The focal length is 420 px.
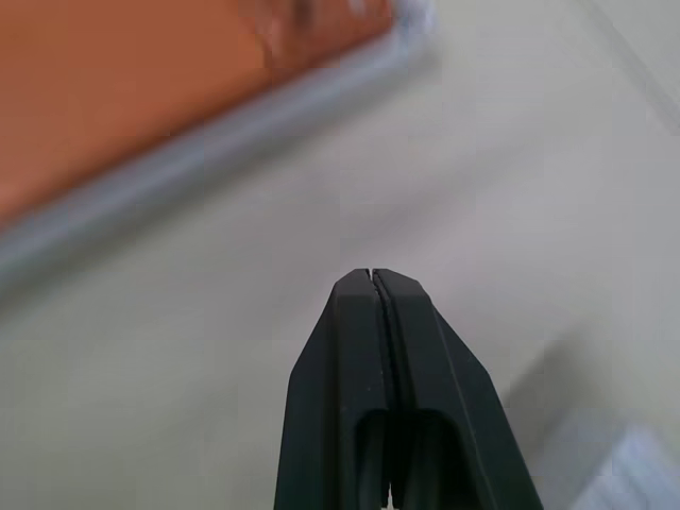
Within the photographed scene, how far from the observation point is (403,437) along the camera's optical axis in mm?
61

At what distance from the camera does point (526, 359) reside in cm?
15.3

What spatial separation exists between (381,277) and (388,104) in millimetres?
105

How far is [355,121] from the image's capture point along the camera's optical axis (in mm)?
162

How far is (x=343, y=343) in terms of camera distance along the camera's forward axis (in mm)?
65

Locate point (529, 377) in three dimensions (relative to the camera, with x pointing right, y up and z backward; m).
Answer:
(0.071, -0.045, -0.152)

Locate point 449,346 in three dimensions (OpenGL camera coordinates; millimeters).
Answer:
(19, -15, -68)

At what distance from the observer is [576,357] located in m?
0.158

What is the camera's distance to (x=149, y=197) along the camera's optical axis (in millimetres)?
134

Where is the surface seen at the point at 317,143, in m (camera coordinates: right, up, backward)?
(-0.006, 0.041, -0.157)

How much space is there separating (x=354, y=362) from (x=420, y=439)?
0.046ft

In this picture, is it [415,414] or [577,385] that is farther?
[577,385]

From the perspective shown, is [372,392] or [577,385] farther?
[577,385]

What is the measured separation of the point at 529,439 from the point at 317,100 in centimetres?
14.5

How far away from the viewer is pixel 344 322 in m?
0.069

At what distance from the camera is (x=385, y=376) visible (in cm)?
6.4

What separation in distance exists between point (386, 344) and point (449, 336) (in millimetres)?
11

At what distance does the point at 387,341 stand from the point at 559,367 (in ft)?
0.389

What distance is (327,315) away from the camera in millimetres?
76
